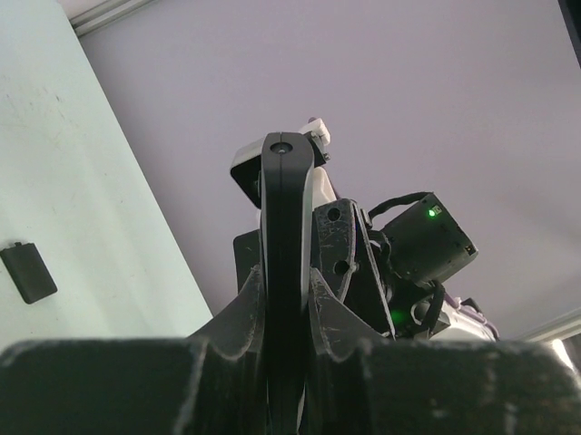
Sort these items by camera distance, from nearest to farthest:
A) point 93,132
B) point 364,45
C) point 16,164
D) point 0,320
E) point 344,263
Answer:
point 344,263 < point 0,320 < point 16,164 < point 93,132 < point 364,45

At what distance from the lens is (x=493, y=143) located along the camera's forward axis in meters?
0.751

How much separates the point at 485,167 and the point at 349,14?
429mm

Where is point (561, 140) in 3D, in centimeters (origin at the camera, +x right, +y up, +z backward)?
(57.1, 17.2, -74.8)

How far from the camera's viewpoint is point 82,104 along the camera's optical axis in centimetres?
58.5

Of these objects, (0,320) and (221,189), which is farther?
(221,189)

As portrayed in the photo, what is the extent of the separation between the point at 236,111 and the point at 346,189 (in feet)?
0.945

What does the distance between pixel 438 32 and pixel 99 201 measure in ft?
2.353

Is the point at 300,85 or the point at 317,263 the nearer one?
the point at 317,263

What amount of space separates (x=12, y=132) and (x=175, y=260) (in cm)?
34.0

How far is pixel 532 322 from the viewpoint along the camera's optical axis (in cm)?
80.2

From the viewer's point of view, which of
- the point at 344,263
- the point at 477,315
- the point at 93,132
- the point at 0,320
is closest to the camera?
the point at 344,263

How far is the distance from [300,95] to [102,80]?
422mm

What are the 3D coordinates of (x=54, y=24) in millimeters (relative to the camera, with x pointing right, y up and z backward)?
(-416, 343, -612)

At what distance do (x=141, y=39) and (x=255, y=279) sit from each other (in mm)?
792

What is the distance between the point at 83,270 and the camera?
1.387ft

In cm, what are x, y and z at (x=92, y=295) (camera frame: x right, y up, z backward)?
(-23.8, -8.9, -41.6)

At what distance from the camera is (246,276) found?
216mm

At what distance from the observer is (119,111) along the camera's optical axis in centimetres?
75.1

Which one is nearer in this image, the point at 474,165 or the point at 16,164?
the point at 16,164

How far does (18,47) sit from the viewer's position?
19.11 inches

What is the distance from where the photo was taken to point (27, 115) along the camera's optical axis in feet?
1.448

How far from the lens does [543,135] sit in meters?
0.747
